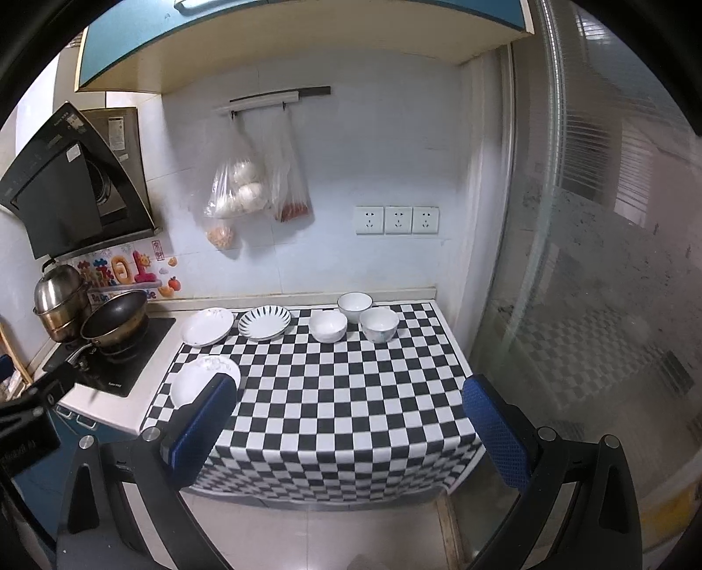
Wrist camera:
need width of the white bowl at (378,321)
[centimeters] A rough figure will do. 12cm.
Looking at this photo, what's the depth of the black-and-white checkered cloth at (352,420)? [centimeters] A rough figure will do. 55cm.
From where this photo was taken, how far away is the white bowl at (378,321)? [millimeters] 875mm.
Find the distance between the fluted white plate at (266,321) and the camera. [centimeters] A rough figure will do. 88cm.
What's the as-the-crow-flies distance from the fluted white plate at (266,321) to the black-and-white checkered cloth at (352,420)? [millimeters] 472mm.
